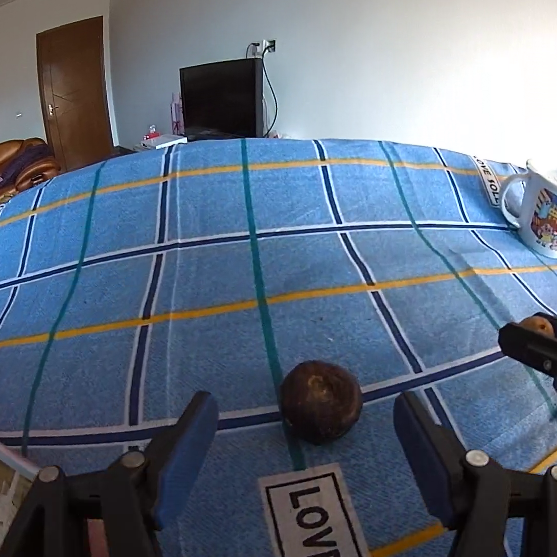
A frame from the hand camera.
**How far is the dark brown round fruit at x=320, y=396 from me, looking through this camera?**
13.2 cm, roughly.

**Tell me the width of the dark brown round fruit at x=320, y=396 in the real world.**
I'd put it at 3.6 cm.

